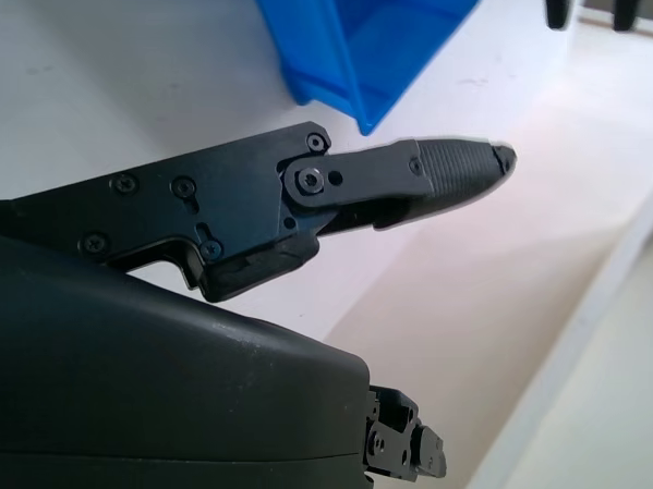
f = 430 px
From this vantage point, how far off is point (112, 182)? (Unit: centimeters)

About 7.4 cm

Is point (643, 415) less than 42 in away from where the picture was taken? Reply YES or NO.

YES

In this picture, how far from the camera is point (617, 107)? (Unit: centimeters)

About 88.3 cm

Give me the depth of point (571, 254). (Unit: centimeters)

About 75.1 cm

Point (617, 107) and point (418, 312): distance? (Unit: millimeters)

About 622 mm

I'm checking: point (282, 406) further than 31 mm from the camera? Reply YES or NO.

YES

